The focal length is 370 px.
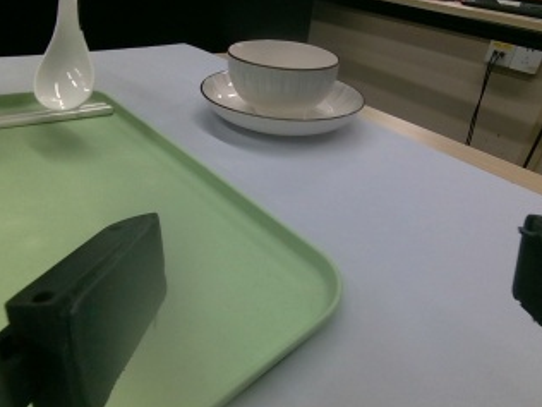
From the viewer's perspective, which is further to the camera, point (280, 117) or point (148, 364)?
point (280, 117)

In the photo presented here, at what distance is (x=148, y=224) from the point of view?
0.084m

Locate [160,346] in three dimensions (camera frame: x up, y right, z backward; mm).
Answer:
(-66, -51, -179)

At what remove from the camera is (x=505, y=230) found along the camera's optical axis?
272 millimetres

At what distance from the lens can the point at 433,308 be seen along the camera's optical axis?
0.207 metres

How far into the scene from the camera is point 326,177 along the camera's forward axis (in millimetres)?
322

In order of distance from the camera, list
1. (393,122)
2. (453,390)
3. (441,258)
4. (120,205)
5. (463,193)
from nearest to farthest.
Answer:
(453,390) → (441,258) → (120,205) → (463,193) → (393,122)

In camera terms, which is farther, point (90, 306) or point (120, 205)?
point (120, 205)

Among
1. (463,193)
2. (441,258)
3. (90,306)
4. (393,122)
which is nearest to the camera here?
(90,306)

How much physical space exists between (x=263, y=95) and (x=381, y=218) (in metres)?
0.169

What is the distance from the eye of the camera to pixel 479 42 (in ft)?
4.095

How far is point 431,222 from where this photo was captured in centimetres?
27.6

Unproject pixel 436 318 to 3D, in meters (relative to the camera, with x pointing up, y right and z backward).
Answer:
(-0.064, 0.093, -0.201)

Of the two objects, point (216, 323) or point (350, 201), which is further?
point (350, 201)

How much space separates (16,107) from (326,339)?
0.378 metres

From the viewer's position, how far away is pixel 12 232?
0.782ft

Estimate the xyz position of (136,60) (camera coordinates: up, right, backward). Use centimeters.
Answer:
(21.1, -19.8, -57.0)

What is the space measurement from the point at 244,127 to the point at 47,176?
18.3 cm

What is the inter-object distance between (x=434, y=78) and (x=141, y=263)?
157.2cm

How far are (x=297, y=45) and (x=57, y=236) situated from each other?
0.318 meters

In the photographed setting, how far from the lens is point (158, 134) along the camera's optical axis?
1.105 ft

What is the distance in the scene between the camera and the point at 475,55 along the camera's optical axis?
1274 millimetres

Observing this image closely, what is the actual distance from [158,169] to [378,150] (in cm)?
21.2
